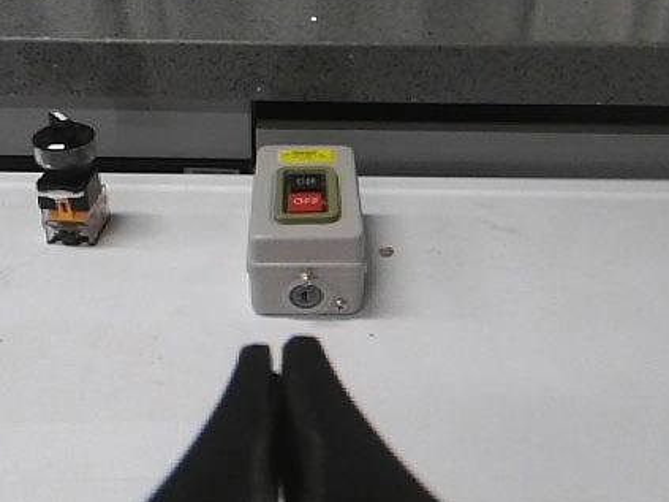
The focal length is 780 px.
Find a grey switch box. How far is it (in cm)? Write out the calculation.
Location: (307, 236)
Edge pixels: (250, 230), (364, 230)
Apparent size = 364 - 250 = 114 px
Real size ≈ 5.5 cm
Depth = focal length × real size / apparent size = 780 × 5.5 / 114 = 37.6 cm
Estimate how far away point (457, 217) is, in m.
0.477
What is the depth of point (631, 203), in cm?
48.9
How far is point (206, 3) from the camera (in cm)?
55.2
